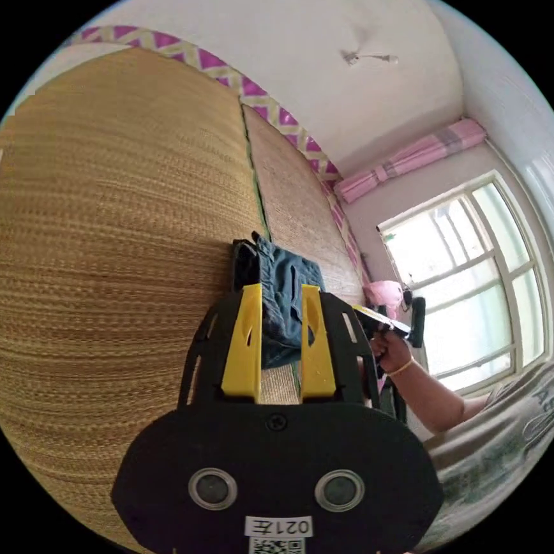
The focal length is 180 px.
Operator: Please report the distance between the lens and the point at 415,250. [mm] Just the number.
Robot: 1811
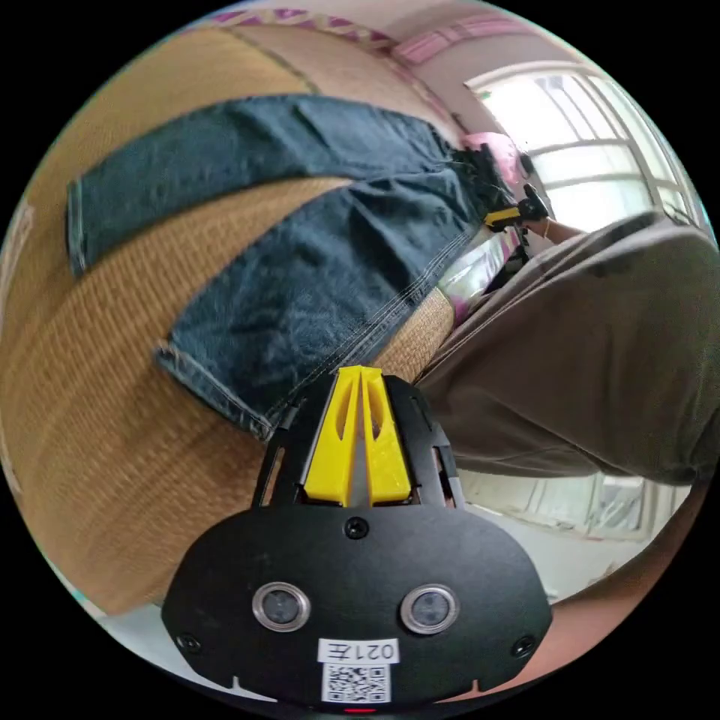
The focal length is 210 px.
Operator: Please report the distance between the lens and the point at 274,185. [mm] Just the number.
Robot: 245
